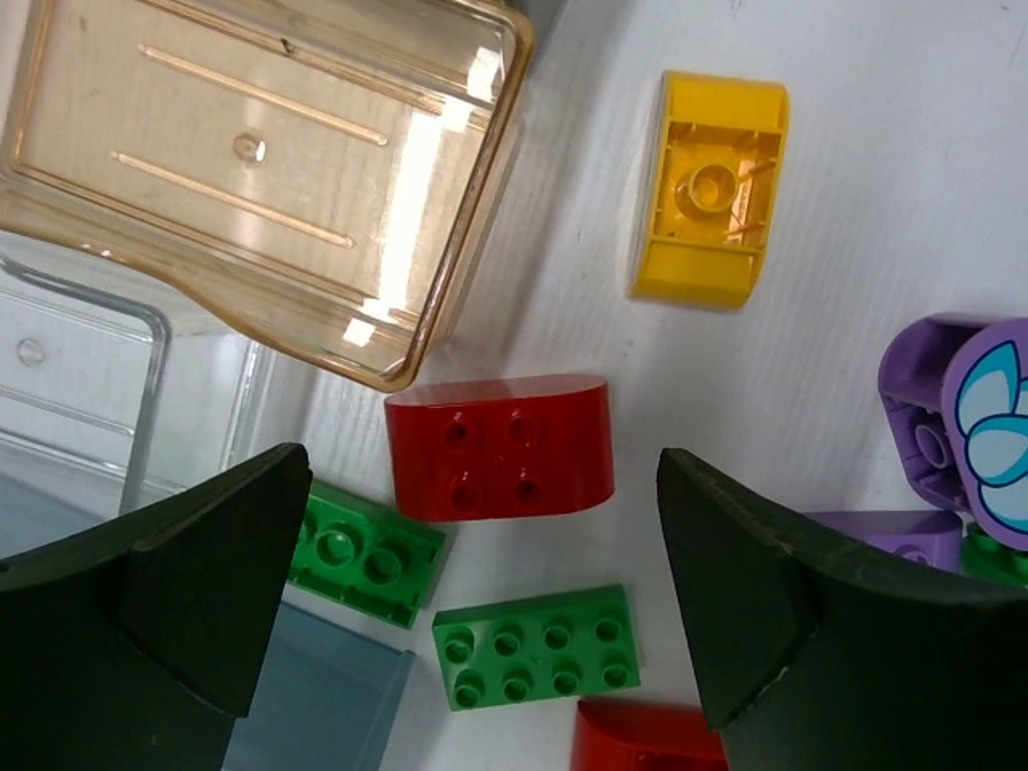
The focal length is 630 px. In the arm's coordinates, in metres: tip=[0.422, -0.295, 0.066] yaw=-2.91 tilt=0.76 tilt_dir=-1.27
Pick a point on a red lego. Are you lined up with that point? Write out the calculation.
Red lego: at (490, 448)
Spot straight below the gripper: (484, 451)
Gap right in the picture ≈ 0.001 m
Gap up in the picture ≈ 0.001 m
Picture right, in the arm's axes = (cos(yaw), sin(yaw)) = (cos(-2.91), sin(-2.91)) = (-0.973, -0.230)
Picture up, in the arm's axes = (-sin(yaw), cos(yaw)) = (0.230, -0.973)
Move = gap right × picture right + gap up × picture up = 0.001 × (-0.973, -0.230) + 0.001 × (0.230, -0.973) = (-0.001, -0.001) m
Goal = tip + move = (0.422, -0.295) + (-0.001, -0.001) = (0.421, -0.296) m
Length of the move = √((-0.001)² + (-0.001)²) = 0.001 m
Lined up (within 0.02 m)? 0.001 < 0.02, so yes
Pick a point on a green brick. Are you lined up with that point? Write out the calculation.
Green brick: at (554, 646)
Spot straight below the gripper: (484, 451)
Gap right in the picture ≈ 0.019 m
Gap up in the picture ≈ -0.070 m
Picture right, in the arm's axes = (cos(yaw), sin(yaw)) = (cos(-2.91), sin(-2.91)) = (-0.973, -0.230)
Picture up, in the arm's axes = (-sin(yaw), cos(yaw)) = (0.230, -0.973)
Move = gap right × picture right + gap up × picture up = 0.019 × (-0.973, -0.230) + (-0.070) × (0.230, -0.973) = (-0.035, 0.064) m
Goal = tip + move = (0.422, -0.295) + (-0.035, 0.064) = (0.387, -0.231) m
Length of the move = √((-0.035)² + 0.064²) = 0.073 m
Lined up (within 0.02 m)? 0.073 ≥ 0.02, so no
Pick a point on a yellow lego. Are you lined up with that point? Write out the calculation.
Yellow lego: at (723, 124)
Spot straight below the gripper: (484, 451)
Gap right in the picture ≈ 0.061 m
Gap up in the picture ≈ 0.084 m
Picture right, in the arm's axes = (cos(yaw), sin(yaw)) = (cos(-2.91), sin(-2.91)) = (-0.973, -0.230)
Picture up, in the arm's axes = (-sin(yaw), cos(yaw)) = (0.230, -0.973)
Move = gap right × picture right + gap up × picture up = 0.061 × (-0.973, -0.230) + 0.084 × (0.230, -0.973) = (-0.040, -0.096) m
Goal = tip + move = (0.422, -0.295) + (-0.040, -0.096) = (0.382, -0.391) m
Length of the move = √((-0.040)² + (-0.096)²) = 0.104 m
Lined up (within 0.02 m)? 0.104 ≥ 0.02, so no
